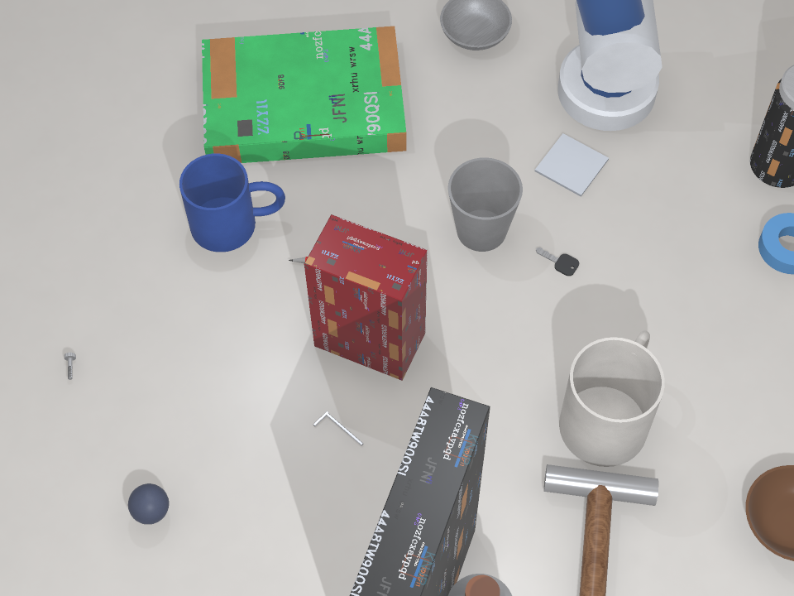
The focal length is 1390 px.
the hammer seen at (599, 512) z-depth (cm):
135
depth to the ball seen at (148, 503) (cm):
135
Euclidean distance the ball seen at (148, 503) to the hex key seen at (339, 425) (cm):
21
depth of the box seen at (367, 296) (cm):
133
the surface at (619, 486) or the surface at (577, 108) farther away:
surface at (577, 108)
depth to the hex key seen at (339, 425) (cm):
143
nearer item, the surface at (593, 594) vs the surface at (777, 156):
surface at (593, 594)
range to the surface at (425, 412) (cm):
112
